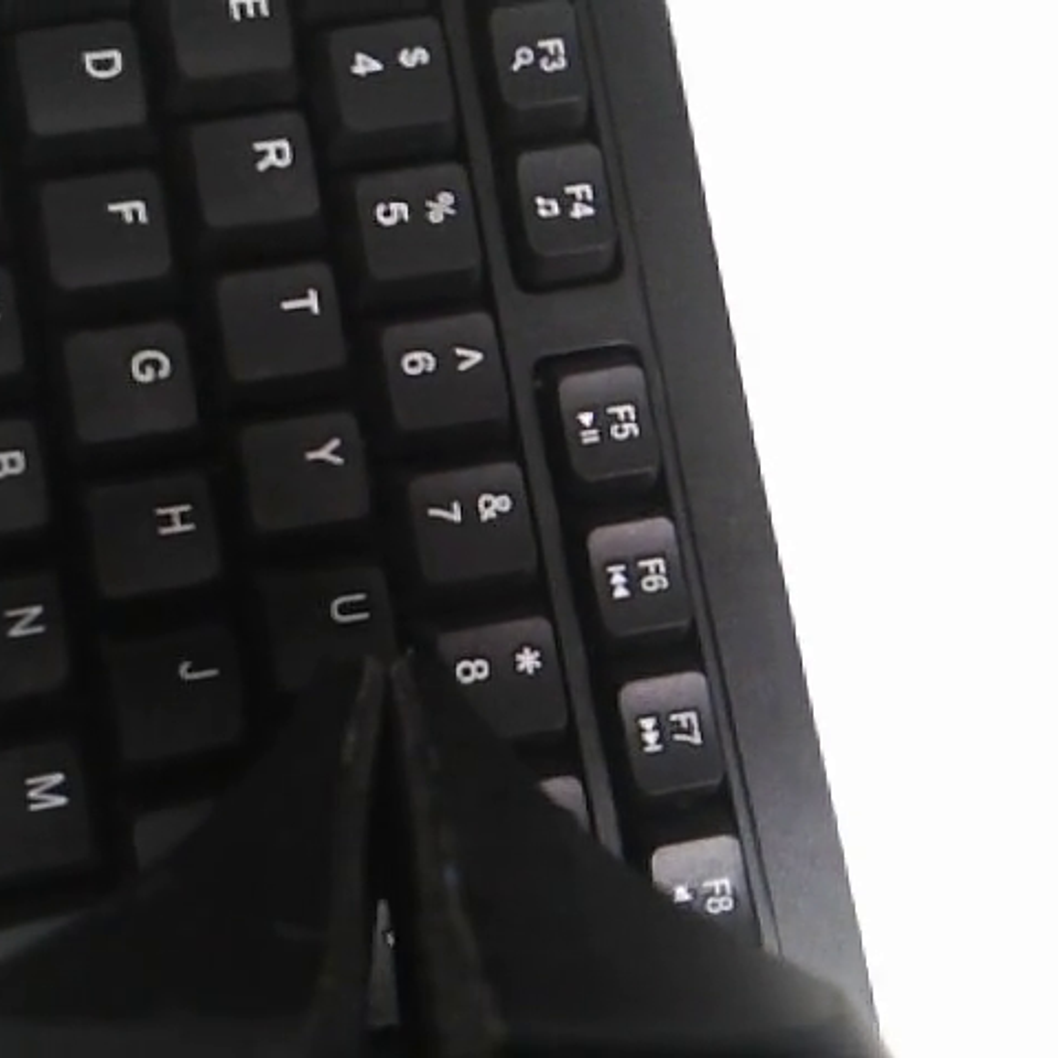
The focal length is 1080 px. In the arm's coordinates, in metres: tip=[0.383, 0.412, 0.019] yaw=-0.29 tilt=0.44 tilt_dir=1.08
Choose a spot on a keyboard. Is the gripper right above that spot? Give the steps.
Keyboard: at (155, 358)
Going straight down, the gripper lands at: (376, 775)
Offset right in the image ≈ -0.028 m
Offset up in the image ≈ 0.049 m
Image right, in the arm's axes = (cos(yaw), sin(yaw)) = (cos(-0.29), sin(-0.29)) = (0.958, -0.286)
Image up, in the arm's axes = (-sin(yaw), cos(yaw)) = (0.286, 0.958)
Move = offset right · image right + offset up · image up = -0.028 · (0.958, -0.286) + 0.049 · (0.286, 0.958) = (-0.013, 0.055) m
New position = tip + move = (0.383, 0.412) + (-0.013, 0.055) = (0.370, 0.467) m
Length of the move = √((-0.013)² + 0.055²) = 0.057 m
Lined up (within 0.02 m)? 0.057 ≥ 0.02, so no
